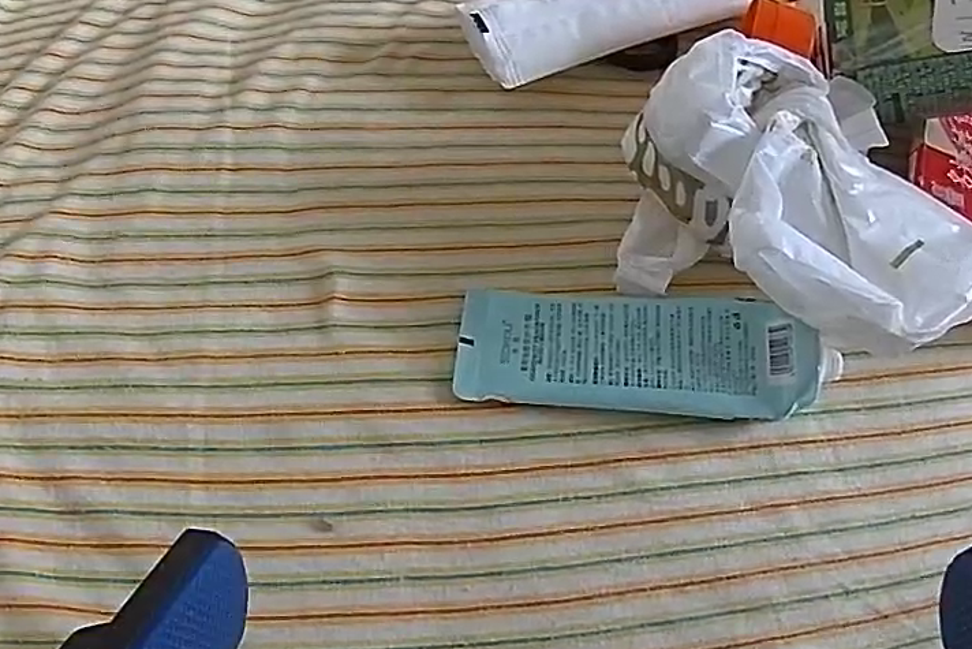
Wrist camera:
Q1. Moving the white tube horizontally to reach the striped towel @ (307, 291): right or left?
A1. left

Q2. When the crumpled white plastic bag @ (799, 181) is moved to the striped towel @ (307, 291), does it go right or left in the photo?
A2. left

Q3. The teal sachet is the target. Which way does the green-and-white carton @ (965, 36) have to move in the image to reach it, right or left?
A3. left

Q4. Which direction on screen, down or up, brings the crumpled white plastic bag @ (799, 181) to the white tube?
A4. up

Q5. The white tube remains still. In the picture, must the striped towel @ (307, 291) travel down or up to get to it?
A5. up

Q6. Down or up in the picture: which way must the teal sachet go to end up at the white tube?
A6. up

